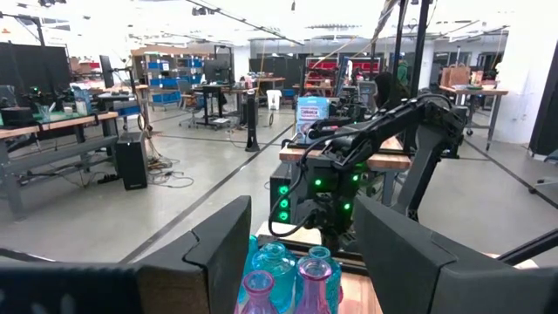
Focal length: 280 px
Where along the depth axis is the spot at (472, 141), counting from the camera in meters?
5.41 m or so.

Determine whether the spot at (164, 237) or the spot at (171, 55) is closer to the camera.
The spot at (164, 237) is closer to the camera.

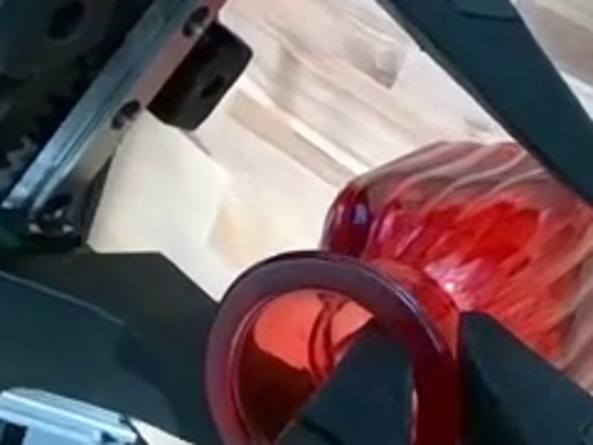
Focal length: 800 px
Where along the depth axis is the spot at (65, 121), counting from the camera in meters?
0.14 m or so.

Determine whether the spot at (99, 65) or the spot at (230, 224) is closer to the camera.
The spot at (99, 65) is closer to the camera.

